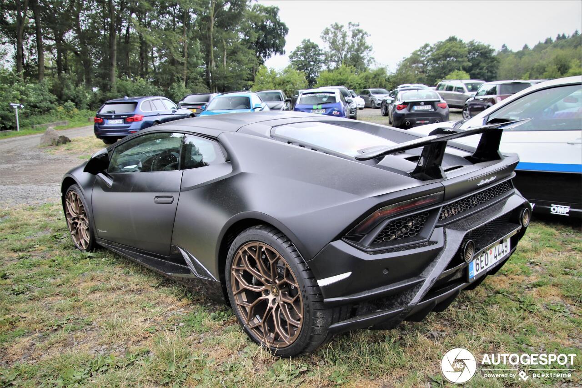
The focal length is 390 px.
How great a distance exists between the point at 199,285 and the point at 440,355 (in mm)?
1571

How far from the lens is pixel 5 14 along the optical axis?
24609 millimetres

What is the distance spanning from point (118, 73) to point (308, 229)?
39296mm

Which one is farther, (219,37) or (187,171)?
(219,37)

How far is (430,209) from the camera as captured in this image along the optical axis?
201cm

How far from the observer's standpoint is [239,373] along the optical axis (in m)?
2.10

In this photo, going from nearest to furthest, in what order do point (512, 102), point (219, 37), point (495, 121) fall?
point (495, 121)
point (512, 102)
point (219, 37)

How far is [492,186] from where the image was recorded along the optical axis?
8.09ft

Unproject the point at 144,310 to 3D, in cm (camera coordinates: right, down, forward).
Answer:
(-106, 85, 281)

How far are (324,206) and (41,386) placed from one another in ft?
5.92

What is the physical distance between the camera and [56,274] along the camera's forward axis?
348 centimetres

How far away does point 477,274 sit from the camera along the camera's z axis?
2232 mm

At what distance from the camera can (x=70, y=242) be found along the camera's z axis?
4.24m

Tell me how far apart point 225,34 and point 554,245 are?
45999 mm

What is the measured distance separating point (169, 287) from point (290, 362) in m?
1.44

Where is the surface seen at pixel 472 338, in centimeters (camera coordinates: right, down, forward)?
(109, 87, 233)

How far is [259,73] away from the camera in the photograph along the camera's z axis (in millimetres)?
32719

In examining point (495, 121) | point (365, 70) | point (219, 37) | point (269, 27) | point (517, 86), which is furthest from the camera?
point (269, 27)

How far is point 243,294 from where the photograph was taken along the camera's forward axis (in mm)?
2406

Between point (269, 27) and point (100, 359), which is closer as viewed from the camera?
point (100, 359)

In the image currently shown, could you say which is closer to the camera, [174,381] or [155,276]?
[174,381]

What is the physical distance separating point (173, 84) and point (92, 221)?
35319mm

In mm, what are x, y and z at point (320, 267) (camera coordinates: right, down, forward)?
(146, 360, 1906)
